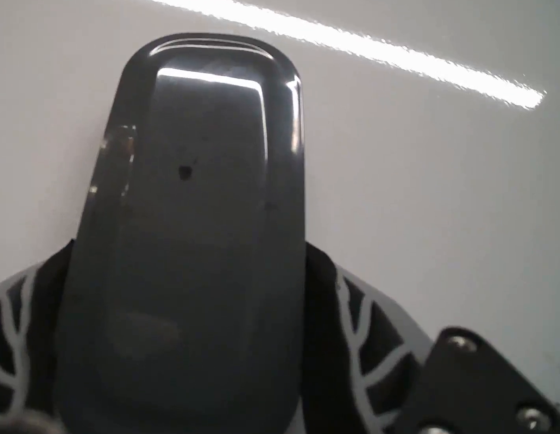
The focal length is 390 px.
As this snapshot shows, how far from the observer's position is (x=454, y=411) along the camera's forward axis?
0.217 feet

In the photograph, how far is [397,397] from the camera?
0.08 metres

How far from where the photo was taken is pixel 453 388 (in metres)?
0.07

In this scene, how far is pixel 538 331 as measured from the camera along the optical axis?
140 millimetres

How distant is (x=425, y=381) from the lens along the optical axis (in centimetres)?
7.3

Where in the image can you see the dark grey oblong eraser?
(192,220)

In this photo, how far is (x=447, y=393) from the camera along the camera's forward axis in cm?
7.0
